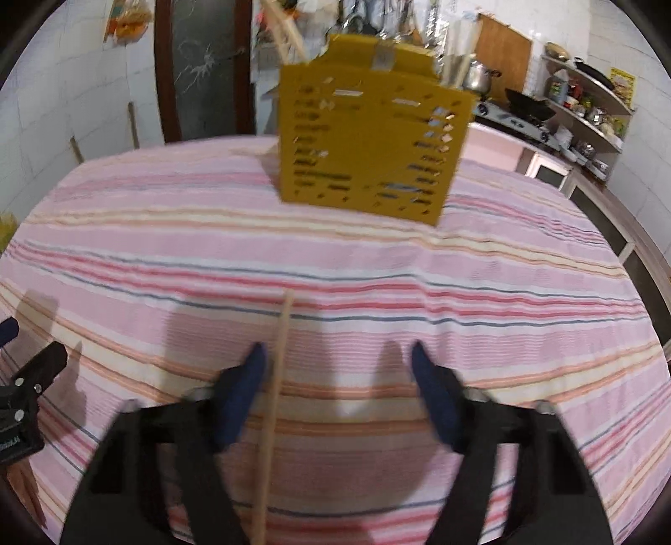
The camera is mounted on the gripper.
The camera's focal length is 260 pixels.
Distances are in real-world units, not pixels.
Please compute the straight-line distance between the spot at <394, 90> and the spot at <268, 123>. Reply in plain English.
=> The distance separating the spot at <394, 90> and the spot at <268, 123> is roughly 1.416 m.
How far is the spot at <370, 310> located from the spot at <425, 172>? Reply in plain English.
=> The Euclidean distance from the spot at <370, 310> to the spot at <425, 172> measures 0.126 m.
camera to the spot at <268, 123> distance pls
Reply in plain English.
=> Measured from the camera, the spot at <268, 123> is 1.272 m away.
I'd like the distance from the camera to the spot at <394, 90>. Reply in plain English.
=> The range from the camera to the spot at <394, 90> is 0.148 m.
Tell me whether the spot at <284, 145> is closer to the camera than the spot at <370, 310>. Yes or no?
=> No
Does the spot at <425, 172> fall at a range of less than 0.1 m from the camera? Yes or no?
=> No
